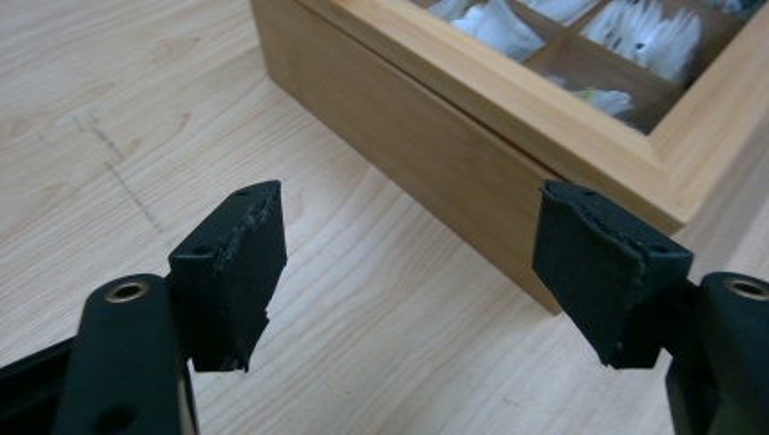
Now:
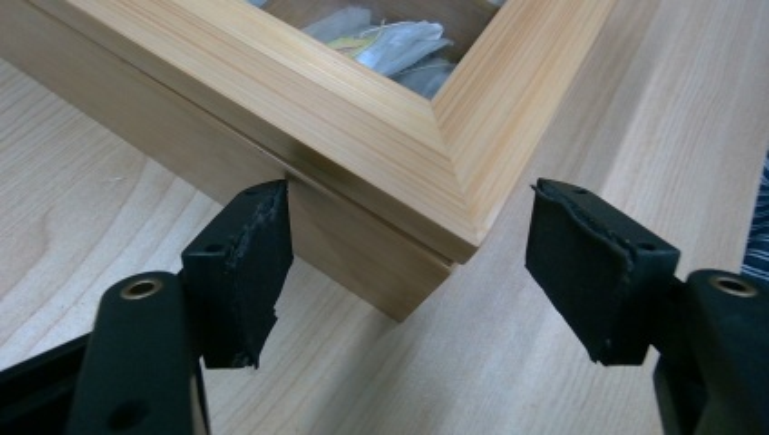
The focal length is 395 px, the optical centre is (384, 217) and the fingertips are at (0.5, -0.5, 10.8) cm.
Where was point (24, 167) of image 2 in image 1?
[289, 157]
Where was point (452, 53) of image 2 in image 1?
[633, 114]
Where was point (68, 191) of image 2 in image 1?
[315, 177]
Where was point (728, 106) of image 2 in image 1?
out of view
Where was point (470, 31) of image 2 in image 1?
[653, 102]
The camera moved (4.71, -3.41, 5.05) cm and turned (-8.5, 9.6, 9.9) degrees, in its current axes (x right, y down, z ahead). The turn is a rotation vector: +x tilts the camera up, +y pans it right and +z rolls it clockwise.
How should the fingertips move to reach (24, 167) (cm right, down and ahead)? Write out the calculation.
In image 1: (289, 157)
Lens distortion: small
Without the rotation = (289, 157) rotated by (8.5, -9.6, -9.9) degrees = (196, 115)
Shift in x = 196 − 24 = 172 px
Pixels from centre = 196 − 384 = -188 px
Depth = (focal length × move right − pixels from centre × move ahead) ÷ shift = (395 × 4.71 − (-188) × 5.05) ÷ 172 = (1860.45 − (-949.4)) ÷ 172 = 2809.85 ÷ 172 = 16.3 cm
Right of the camera = (x − centre x) × depth ÷ focal length = (24 − 384) × 16.3 ÷ 395 = -14.9 cm
Down from the camera = (y − centre y) × depth ÷ focal length = (167 − 217) × 16.3 ÷ 395 = -2.1 cm
From the fingertips = (right, down, depth) − fingertips = (-14.9, -2.1, 16.3) − (0.5, -0.5, 10.8) = (-15.4, -1.6, 5.5) cm
Between the fingers? no
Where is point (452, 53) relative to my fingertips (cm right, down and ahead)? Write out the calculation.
In image 1: (633, 114)
Lens distortion: small
Without the rotation = (633, 114) rotated by (8.5, -9.6, -9.9) degrees = (535, 25)
Shift in x = 535 − 452 = 83 px
Pixels from centre = 535 − 384 = 151 px
Depth = (focal length × move right − pixels from centre × move ahead) ÷ shift = (395 × 4.71 − 151 × 5.05) ÷ 83 = (1860.45 − 762.55) ÷ 83 = 1097.9 ÷ 83 = 13.2 cm
Right of the camera = (x − centre x) × depth ÷ focal length = (452 − 384) × 13.2 ÷ 395 = 2.3 cm
Down from the camera = (y − centre y) × depth ÷ focal length = (53 − 217) × 13.2 ÷ 395 = -5.5 cm
From the fingertips = (right, down, depth) − fingertips = (2.3, -5.5, 13.2) − (0.5, -0.5, 10.8) = (1.8, -5.0, 2.4) cm
Between the fingers? no
